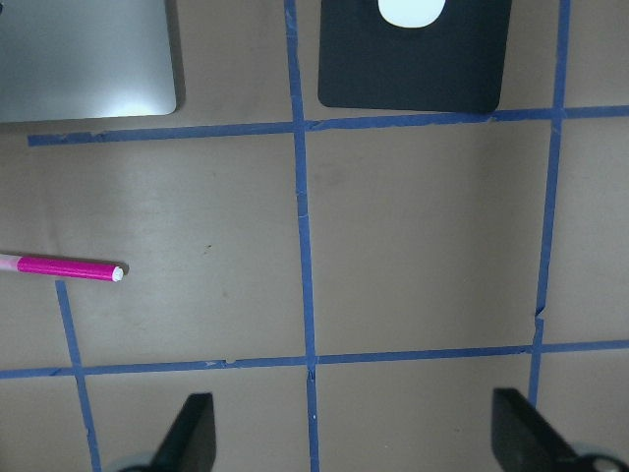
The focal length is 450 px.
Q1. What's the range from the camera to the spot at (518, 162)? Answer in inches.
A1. 17.0 in.

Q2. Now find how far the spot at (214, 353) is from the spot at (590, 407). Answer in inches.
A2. 16.4 in.

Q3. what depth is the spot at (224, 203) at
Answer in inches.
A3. 17.2 in.

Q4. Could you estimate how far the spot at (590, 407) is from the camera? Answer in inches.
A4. 19.7 in.

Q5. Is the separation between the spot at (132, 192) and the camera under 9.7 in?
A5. No.

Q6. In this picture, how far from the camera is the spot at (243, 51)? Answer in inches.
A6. 15.9 in.

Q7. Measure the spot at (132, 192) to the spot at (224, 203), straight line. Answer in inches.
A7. 3.5 in.

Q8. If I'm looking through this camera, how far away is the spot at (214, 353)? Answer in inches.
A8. 18.8 in.

